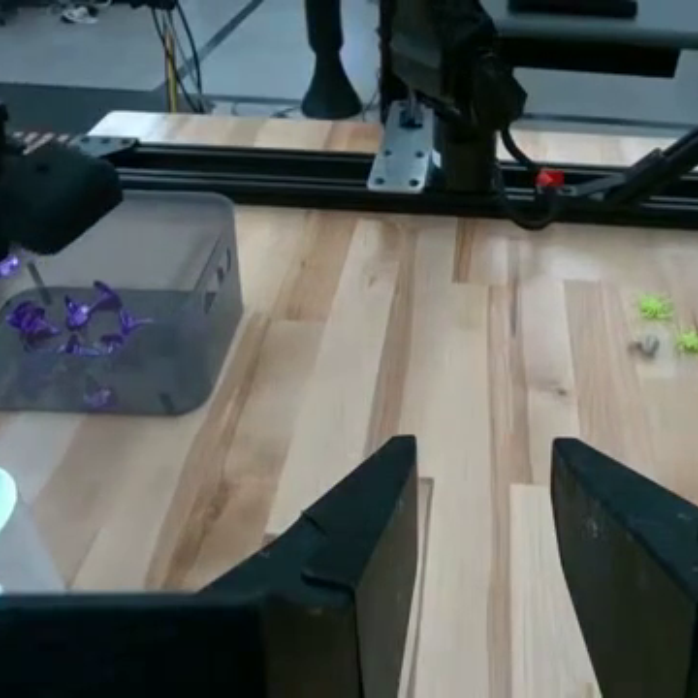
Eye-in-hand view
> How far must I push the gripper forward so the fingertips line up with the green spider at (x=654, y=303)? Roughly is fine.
36 cm
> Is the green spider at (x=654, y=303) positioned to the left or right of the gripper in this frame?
right
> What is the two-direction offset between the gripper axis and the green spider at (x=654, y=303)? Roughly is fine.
right: 16 cm and down: 7 cm
